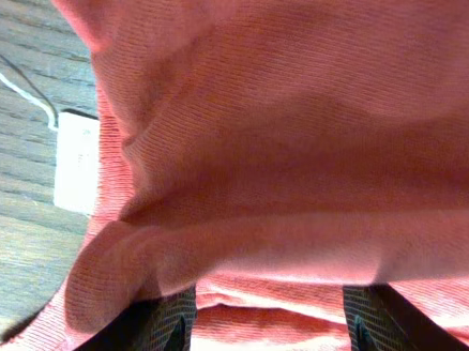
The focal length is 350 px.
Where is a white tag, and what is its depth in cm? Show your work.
Position in the image: (77, 168)
Edge pixels: (56, 161), (98, 164)
Size in the image = sqrt((98 - 56)**2 + (164 - 161)**2) = 42 px
Physical size ~ 1.1 cm
Depth = focal length * physical size / size in the image = 350 * 1.1 / 42 = 9.2 cm
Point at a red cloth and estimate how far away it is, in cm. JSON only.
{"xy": [356, 109], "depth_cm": 8.3}
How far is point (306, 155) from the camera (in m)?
0.09
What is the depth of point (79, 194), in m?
0.10
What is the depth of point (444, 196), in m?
0.09
